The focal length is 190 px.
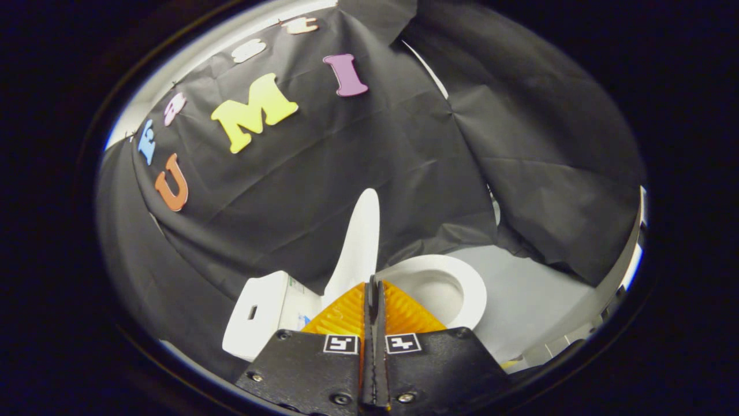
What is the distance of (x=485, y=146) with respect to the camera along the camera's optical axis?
693mm

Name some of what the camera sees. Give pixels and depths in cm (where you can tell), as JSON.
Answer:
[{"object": "seat", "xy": [470, 289], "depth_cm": 39.1}, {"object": "tank", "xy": [254, 315], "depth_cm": 34.4}, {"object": "lid", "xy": [361, 242]}]

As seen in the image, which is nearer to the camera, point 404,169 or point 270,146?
point 270,146

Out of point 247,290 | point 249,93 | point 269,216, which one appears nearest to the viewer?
point 247,290

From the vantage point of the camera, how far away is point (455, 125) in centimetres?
78.5

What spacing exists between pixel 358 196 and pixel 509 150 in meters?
0.785

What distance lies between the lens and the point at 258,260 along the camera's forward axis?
3.160 ft

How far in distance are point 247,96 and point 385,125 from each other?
736mm

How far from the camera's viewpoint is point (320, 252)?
1053mm

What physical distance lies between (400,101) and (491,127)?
457mm

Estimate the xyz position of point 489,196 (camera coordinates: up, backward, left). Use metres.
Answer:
(0.095, -0.943, -0.673)

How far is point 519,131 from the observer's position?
0.475 metres

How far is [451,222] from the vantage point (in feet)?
3.578

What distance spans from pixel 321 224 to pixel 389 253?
479 millimetres

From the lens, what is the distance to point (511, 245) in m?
0.861

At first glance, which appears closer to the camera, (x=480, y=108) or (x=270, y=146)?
(x=480, y=108)

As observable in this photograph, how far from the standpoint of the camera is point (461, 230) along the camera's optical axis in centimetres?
108.6

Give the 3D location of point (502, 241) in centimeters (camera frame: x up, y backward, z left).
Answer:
(-22.0, -94.2, -78.9)
